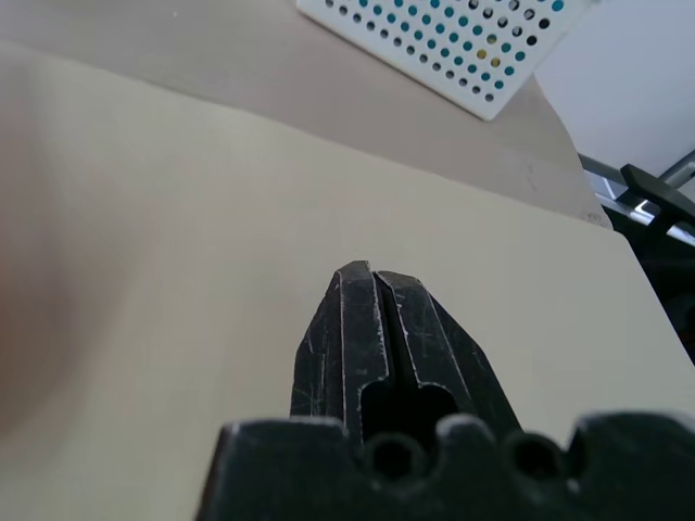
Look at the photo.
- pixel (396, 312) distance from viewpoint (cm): 7.4
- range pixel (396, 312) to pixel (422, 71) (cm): 27.9
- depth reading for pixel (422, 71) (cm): 30.7
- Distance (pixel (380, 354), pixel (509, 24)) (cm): 29.4
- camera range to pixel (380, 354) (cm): 6.5
